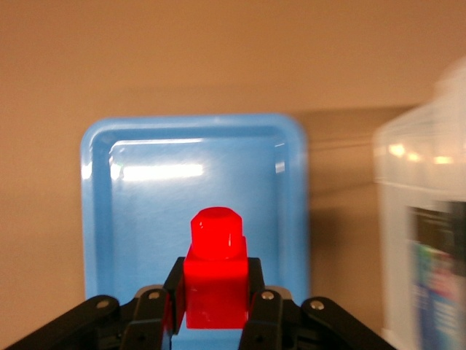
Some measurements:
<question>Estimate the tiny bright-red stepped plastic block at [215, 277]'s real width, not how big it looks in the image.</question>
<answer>3.1cm</answer>
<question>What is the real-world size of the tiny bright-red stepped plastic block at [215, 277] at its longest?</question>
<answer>Roughly 6.0cm at its longest.</answer>
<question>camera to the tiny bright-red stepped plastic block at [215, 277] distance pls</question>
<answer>It's 13.2cm away.</answer>
